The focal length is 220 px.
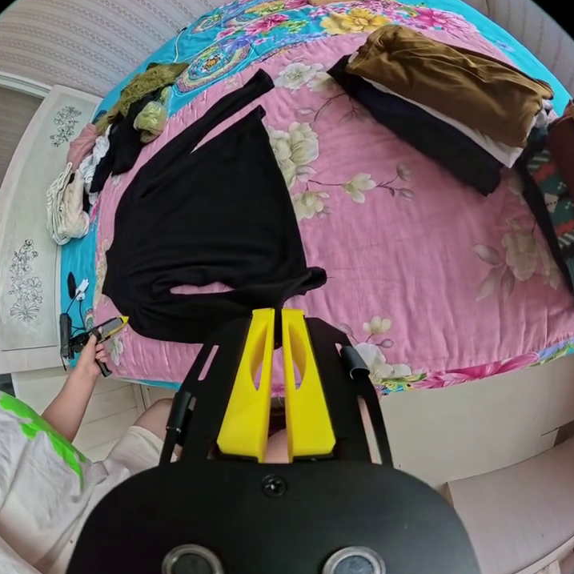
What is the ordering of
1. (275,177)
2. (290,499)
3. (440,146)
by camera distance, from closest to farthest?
(290,499) < (440,146) < (275,177)

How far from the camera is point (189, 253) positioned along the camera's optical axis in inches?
16.28

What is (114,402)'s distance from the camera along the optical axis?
99.0 centimetres

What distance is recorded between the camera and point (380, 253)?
296 mm

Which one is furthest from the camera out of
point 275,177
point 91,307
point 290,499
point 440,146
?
point 91,307

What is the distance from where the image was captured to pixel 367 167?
31.1 centimetres

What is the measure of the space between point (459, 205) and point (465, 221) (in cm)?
2.4

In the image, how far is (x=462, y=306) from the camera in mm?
251

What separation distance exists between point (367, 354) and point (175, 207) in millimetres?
472

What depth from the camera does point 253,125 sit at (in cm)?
38.8

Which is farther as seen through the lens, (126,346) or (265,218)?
(126,346)

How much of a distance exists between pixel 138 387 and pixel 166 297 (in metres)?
1.20

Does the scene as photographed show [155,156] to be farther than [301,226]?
Yes

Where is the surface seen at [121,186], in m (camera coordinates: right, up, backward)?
(-0.539, 0.351, -0.584)

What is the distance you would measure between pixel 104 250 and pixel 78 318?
34.0 centimetres

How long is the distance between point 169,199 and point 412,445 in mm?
1141

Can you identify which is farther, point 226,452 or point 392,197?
point 392,197

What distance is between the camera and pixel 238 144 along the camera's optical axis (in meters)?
0.40

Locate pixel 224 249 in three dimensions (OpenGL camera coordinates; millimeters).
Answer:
(-111, 68, -390)

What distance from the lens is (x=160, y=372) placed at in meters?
0.46

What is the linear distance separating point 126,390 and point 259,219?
143.1 cm

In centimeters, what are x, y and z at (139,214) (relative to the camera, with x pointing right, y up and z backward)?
(-37.4, 19.7, -49.0)

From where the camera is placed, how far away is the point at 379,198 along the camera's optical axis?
30.1cm
